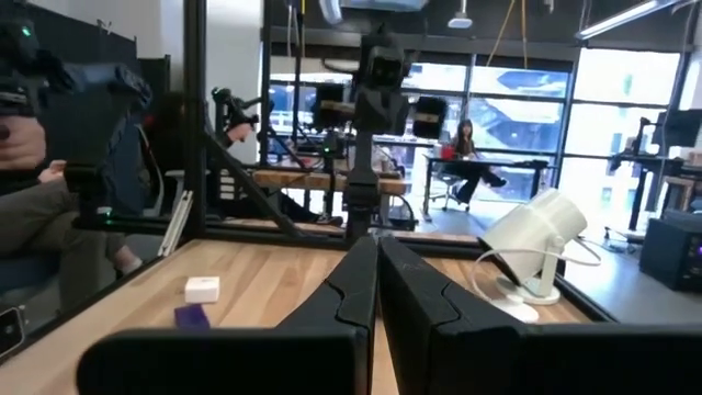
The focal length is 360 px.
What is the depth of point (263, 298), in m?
0.540
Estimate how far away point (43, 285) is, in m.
1.367
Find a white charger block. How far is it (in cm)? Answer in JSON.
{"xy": [201, 285], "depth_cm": 51.6}
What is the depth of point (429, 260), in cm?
74.6
